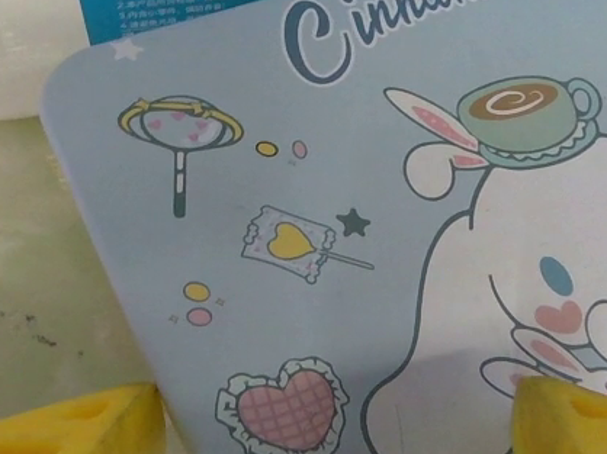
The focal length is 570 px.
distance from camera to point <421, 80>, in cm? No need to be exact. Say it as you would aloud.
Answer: twelve centimetres
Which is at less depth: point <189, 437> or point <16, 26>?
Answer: point <189, 437>
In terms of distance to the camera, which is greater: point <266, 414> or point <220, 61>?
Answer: point <220, 61>
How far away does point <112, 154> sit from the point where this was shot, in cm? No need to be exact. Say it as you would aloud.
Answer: eleven centimetres
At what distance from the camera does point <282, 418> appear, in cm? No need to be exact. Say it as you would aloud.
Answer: nine centimetres
